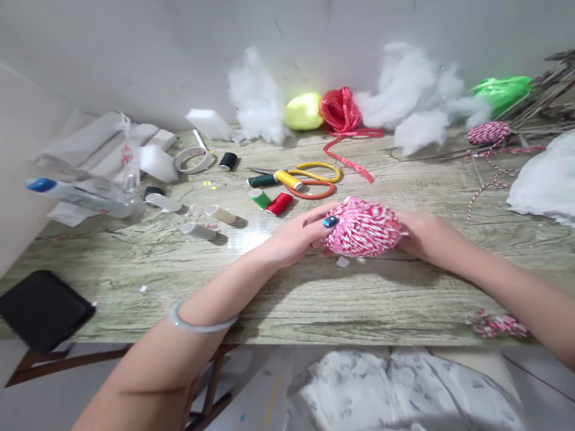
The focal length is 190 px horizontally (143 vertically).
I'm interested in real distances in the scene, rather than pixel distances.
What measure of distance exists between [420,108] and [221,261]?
0.483 m

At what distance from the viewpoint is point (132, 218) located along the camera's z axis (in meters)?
0.421

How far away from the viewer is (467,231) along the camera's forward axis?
22.9 centimetres

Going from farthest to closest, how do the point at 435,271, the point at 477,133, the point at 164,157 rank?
the point at 164,157 → the point at 477,133 → the point at 435,271

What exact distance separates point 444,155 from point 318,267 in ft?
1.139

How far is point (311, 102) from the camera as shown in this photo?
1.255 feet

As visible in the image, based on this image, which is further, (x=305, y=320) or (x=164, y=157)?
(x=164, y=157)

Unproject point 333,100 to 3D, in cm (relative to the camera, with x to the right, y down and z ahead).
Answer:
(8.7, -29.2, 34.7)

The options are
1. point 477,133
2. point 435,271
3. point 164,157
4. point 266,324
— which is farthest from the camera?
point 164,157

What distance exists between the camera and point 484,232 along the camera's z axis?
222 mm

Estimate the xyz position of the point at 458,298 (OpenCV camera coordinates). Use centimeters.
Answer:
(20.4, 13.3, 19.6)

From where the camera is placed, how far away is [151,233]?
385mm

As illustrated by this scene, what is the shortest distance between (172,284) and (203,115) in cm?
42.9

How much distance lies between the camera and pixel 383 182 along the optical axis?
0.308 metres

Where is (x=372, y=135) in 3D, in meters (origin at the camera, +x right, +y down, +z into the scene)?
(0.176, -0.223, 0.367)

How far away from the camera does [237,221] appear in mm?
345

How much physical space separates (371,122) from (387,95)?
2.43 inches

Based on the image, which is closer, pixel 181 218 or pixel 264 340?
pixel 264 340

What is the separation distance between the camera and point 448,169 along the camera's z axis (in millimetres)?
286

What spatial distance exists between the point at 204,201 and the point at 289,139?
248 millimetres

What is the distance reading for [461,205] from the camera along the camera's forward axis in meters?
0.250

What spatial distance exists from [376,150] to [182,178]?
16.30 inches

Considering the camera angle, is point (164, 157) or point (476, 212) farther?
point (164, 157)
